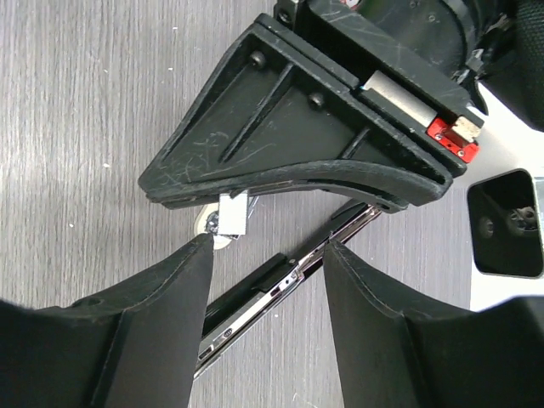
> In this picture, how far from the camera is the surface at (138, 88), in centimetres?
about 25.9 cm
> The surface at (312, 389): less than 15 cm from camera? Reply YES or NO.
NO
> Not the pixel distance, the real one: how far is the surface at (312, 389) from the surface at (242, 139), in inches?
about 13.0 in
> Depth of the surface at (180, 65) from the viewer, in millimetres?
about 277 mm
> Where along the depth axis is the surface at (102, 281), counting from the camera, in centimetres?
about 24.7 cm
